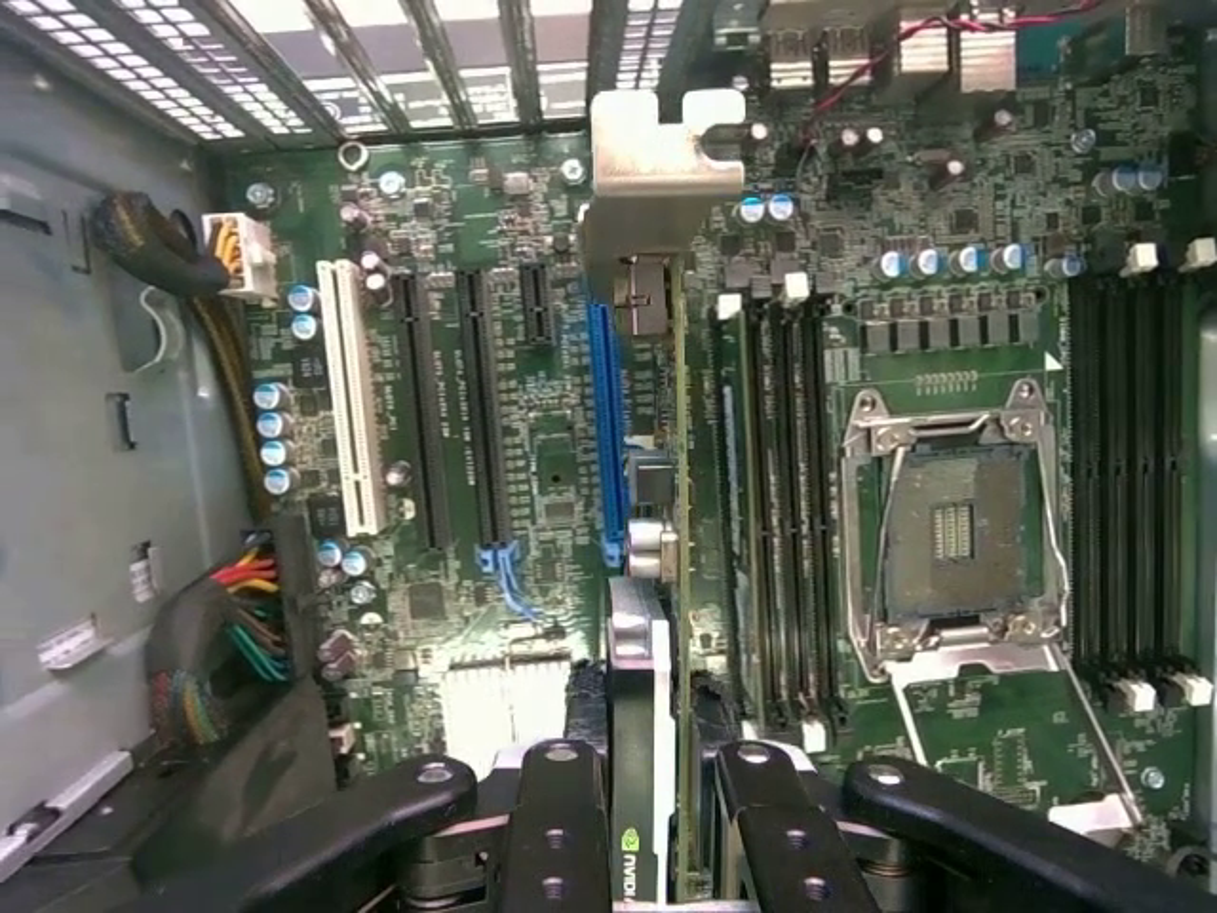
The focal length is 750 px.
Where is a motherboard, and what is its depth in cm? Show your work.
Pixel: (888, 447)
Endpoints: (277, 496), (1195, 426)
Span in the image = √((1195 − 277)² + (496 − 426)²) = 921 px
Actual span ≈ 31.6 cm
Depth = focal length × actual span ÷ span in the image = 750 × 31.6 ÷ 921 = 25.7 cm
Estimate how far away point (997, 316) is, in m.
0.246
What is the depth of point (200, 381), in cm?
22.6
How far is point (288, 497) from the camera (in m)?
0.246
